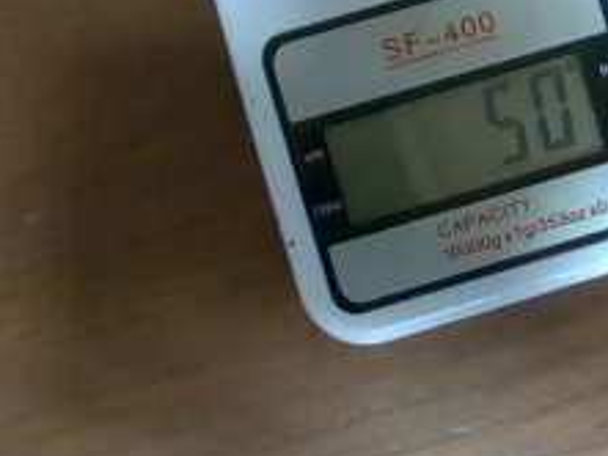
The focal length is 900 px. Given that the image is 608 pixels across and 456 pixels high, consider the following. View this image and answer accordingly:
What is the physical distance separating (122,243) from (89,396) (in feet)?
0.106

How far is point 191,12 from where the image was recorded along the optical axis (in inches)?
7.68

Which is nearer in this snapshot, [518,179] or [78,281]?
[518,179]

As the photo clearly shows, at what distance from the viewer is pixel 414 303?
171mm

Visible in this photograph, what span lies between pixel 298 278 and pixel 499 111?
50 millimetres

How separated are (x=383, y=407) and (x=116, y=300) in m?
0.060

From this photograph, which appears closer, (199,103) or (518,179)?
(518,179)

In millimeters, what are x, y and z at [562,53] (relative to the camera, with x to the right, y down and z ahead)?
(50, -34, 170)

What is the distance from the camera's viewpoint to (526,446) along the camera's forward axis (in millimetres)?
182

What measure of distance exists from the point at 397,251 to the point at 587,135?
0.142 ft

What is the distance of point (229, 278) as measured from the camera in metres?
0.189

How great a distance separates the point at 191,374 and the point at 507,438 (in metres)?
0.066

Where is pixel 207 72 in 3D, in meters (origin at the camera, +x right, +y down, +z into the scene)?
(-0.021, -0.034, 0.194)

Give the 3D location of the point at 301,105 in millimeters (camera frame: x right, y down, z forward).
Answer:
(0, -24, 171)

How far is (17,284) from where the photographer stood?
19.2 centimetres

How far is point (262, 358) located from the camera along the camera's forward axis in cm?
18.7

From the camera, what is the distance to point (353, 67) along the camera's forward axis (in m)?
0.171

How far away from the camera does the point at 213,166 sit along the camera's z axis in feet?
0.629

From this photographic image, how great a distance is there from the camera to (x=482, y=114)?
171mm

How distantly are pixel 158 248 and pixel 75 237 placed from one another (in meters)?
0.018
